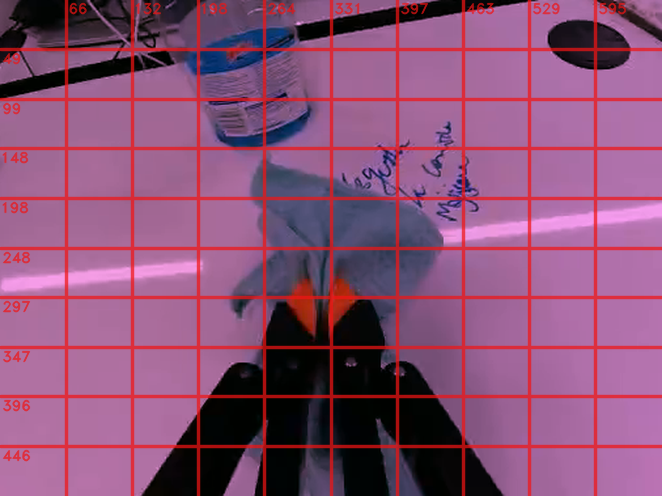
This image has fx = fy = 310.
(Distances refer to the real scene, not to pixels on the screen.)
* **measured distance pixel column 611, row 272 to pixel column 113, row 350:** 0.428m
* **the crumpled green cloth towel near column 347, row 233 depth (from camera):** 0.162m
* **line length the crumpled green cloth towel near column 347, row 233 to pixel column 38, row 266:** 0.340m
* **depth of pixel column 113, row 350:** 0.268m
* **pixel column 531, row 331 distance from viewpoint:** 0.251m
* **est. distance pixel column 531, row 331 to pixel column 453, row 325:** 0.059m
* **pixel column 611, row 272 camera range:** 0.264m
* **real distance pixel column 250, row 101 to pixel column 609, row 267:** 0.344m
